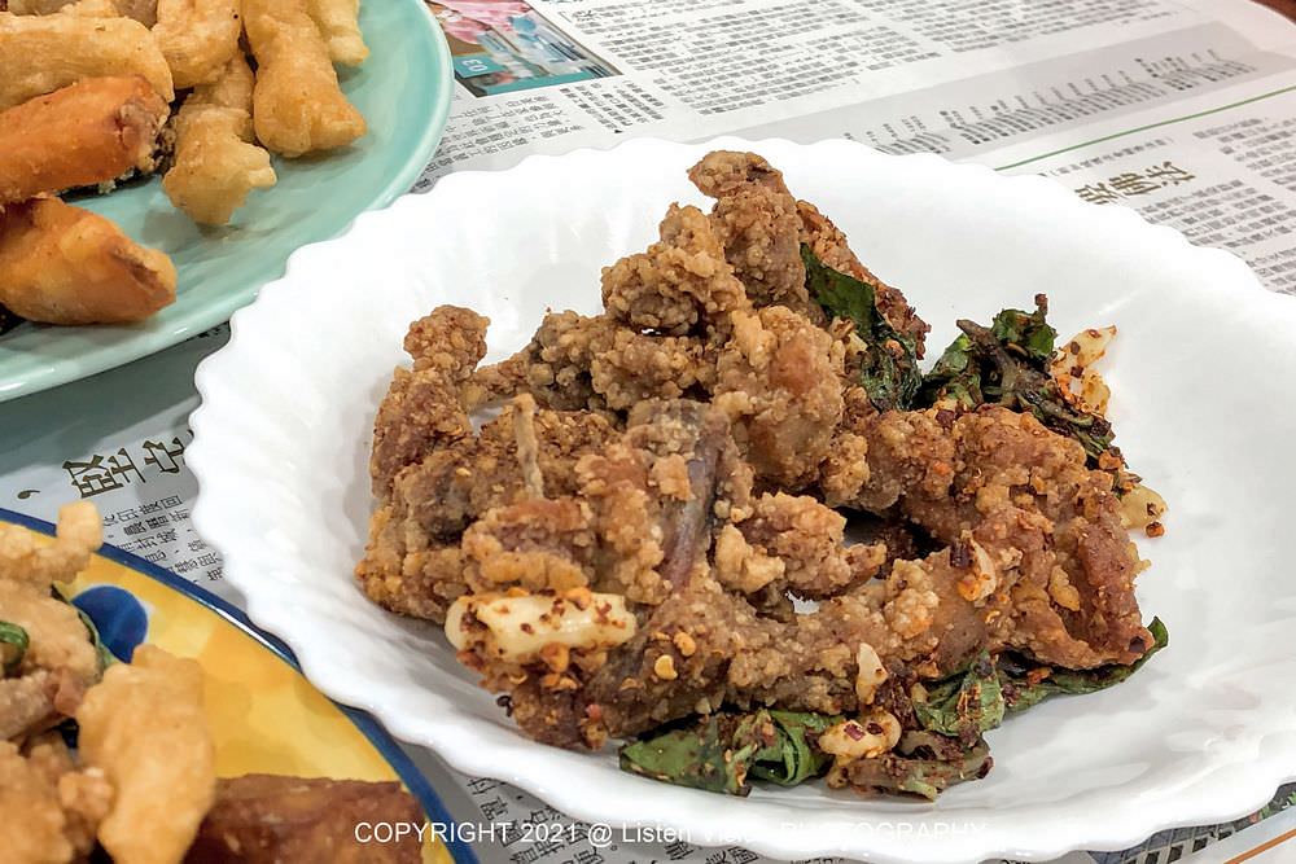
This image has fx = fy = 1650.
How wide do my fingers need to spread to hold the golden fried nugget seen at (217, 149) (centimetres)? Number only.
2.4
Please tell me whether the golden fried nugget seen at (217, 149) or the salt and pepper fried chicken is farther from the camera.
golden fried nugget
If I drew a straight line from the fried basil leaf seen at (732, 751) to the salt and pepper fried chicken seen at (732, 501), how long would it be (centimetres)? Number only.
4.9
